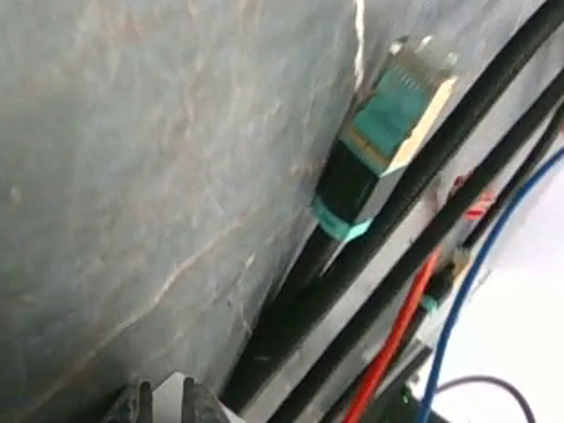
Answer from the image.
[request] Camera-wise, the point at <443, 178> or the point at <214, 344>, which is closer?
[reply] The point at <214, 344>.
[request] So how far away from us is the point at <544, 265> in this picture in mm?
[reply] About 920 millimeters.
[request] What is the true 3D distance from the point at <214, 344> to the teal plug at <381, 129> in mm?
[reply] About 58 millimeters.
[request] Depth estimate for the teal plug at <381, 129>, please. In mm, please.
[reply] About 155 millimeters.
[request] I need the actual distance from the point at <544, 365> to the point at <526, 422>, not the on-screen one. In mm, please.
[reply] About 69 millimeters.
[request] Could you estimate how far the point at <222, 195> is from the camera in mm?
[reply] About 125 millimeters.
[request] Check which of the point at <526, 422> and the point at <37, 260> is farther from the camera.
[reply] The point at <526, 422>.
